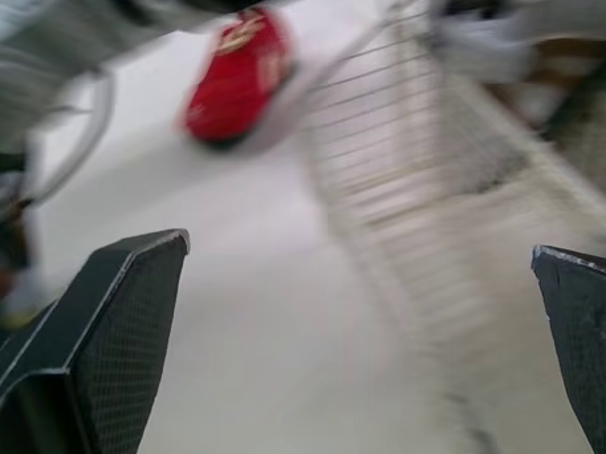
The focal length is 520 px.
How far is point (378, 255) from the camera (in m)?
0.338
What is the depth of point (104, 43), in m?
0.250
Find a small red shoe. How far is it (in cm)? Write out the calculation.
Position in the image: (249, 67)
Endpoints: (211, 60), (269, 99)
Span in the image = √((269 - 211)² + (99 - 60)²) = 70 px
Actual span ≈ 6.2 cm
Distance = focal length × actual span / span in the image = 520 × 6.2 / 70 = 46.1 cm
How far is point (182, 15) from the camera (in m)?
0.229
